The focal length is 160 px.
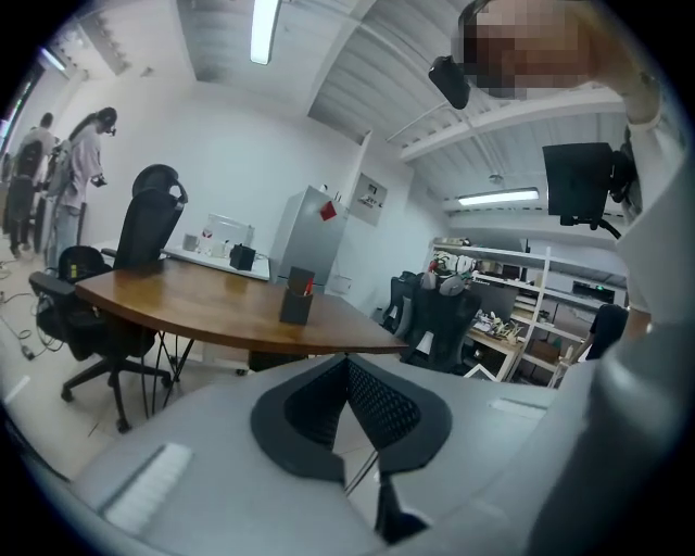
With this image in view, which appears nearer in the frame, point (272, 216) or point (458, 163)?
point (272, 216)

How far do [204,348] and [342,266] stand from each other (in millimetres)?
1671

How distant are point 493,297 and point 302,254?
2.326 meters

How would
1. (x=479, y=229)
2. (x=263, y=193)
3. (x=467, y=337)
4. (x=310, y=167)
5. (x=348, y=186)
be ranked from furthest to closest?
(x=479, y=229) → (x=348, y=186) → (x=310, y=167) → (x=263, y=193) → (x=467, y=337)

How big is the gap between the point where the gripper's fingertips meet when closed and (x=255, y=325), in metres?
0.360

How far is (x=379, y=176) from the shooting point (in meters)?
2.094

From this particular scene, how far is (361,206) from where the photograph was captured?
2061mm

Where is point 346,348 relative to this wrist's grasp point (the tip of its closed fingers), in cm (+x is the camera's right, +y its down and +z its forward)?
(-1.0, 14.7, 31.6)

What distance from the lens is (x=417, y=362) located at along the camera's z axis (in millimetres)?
1118

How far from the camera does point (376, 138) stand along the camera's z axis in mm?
1956

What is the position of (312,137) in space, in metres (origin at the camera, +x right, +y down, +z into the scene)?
(-0.460, -1.784, 1.732)

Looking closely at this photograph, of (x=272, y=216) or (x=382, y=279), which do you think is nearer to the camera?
(x=272, y=216)

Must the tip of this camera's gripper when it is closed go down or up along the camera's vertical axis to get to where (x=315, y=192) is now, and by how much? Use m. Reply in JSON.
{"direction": "up", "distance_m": 0.791}

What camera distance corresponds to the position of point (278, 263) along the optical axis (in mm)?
1395

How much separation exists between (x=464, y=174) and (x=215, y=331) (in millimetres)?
3389

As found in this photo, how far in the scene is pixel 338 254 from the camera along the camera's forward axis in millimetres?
2060

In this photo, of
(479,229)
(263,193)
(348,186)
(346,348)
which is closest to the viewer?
(346,348)

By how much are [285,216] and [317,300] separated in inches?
49.23

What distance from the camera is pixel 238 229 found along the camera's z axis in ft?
3.162

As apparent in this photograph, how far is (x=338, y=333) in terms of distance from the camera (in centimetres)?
49.1

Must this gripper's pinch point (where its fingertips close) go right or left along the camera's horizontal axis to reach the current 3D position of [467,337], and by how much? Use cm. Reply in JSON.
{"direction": "right", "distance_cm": 109.3}

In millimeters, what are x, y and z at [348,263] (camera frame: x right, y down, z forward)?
(3, -153, 2151)

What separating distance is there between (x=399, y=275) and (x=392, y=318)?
33.09 inches

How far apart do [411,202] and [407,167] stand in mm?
596

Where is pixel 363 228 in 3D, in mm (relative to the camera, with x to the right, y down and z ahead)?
(207, -624, 2149)

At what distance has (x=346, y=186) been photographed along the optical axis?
2.073 metres

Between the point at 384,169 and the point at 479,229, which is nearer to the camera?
the point at 384,169
